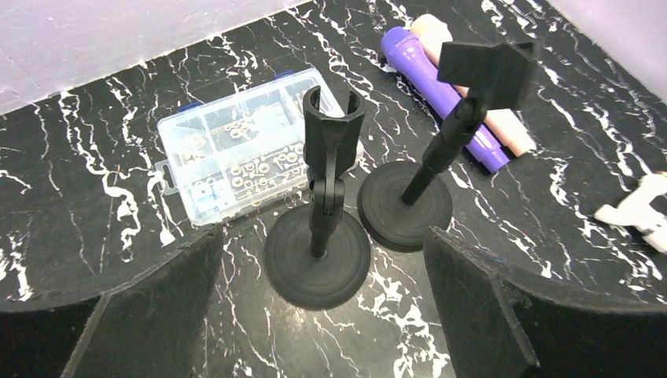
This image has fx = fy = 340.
Input: The short stand seen at (x=315, y=250) is where the peach-coloured microphone seen at (x=429, y=29) has to end up. Which way does it move, left or right?
Output: left
Input: Right or left — which way should the gripper go to line up with the purple microphone seen at (x=401, y=46)?
Output: right
Input: From what you can see on screen, is the short stand seen at (x=315, y=250) up or down from the purple microphone seen at (x=401, y=46)?
Output: down
